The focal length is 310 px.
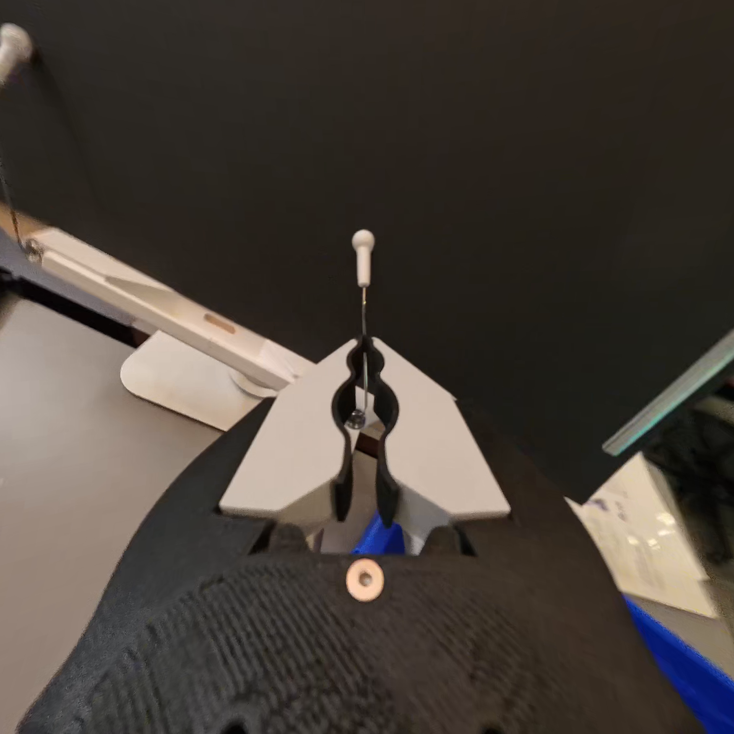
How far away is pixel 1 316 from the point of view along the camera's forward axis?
0.272 m

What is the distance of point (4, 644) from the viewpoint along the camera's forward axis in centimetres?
17.0

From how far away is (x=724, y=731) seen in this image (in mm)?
207

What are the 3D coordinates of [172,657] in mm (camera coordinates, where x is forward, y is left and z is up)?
(42, 26, -40)

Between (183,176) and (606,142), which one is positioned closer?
(606,142)

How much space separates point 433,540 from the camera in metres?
0.058

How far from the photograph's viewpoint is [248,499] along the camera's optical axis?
0.066 m

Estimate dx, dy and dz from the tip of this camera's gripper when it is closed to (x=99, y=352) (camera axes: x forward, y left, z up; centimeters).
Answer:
(12.9, 24.4, -0.1)

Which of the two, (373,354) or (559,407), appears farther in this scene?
(559,407)

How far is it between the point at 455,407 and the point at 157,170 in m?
0.169

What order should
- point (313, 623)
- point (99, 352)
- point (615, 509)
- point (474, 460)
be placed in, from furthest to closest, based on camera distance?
point (615, 509), point (99, 352), point (474, 460), point (313, 623)

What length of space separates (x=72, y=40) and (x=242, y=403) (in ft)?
0.783

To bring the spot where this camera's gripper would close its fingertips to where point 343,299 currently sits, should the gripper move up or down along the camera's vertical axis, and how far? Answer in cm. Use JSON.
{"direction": "up", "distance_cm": 2.0}

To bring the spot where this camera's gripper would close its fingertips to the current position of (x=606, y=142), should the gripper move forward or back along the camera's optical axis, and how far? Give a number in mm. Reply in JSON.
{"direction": "back", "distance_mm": 33}

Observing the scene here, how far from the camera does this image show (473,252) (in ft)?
0.465

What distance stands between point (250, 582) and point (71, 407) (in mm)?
297

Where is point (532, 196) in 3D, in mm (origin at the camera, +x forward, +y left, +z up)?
(130, -70, 72)

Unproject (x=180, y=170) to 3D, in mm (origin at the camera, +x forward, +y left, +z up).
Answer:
(142, 86, 91)

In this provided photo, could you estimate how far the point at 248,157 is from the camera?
0.449 feet

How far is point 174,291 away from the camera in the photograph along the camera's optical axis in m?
0.163

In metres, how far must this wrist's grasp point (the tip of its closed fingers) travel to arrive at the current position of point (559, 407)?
0.113

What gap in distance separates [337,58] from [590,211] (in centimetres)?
11.9

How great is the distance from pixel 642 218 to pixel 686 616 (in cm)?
42.5

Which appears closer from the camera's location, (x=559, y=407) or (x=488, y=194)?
(x=488, y=194)

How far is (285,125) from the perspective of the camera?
0.131 metres

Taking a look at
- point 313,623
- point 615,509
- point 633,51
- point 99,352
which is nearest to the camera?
point 313,623

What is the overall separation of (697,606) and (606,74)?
495 mm
